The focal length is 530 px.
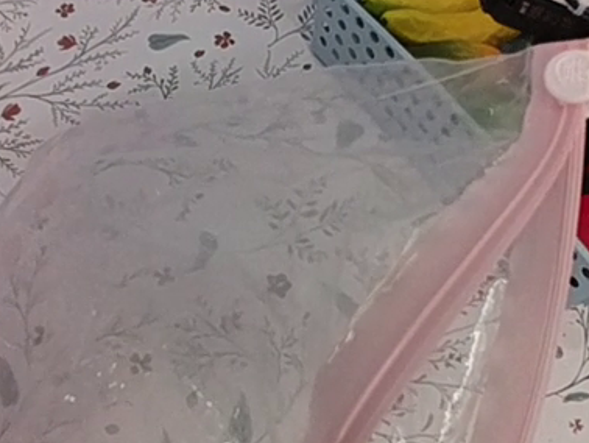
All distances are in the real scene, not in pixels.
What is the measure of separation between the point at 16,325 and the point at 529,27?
329mm

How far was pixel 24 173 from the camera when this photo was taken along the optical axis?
330 millimetres

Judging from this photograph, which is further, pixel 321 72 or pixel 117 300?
pixel 321 72

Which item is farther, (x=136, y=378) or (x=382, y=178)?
(x=382, y=178)

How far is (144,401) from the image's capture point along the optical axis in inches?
11.06

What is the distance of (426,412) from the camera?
11.60 inches

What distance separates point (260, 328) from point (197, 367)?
0.044 m

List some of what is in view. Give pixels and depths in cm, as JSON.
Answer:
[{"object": "zipper", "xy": [493, 242], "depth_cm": 9.0}, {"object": "zip-top bag", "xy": [156, 320], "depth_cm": 30.2}, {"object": "basket", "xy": [349, 16], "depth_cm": 33.0}]

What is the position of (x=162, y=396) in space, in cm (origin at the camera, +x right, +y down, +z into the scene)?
(-7.5, 9.9, 28.4)

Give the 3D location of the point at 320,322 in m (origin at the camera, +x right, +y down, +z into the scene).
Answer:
(0.015, 0.060, 0.313)

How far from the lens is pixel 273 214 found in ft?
1.109

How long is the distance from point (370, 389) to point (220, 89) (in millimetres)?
322

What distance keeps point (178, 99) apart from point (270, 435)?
9.25 inches

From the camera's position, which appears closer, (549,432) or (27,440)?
(27,440)

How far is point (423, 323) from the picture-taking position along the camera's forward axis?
87 mm

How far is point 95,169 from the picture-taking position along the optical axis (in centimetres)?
33.8

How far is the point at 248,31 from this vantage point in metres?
0.402

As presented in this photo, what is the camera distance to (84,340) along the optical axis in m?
0.291
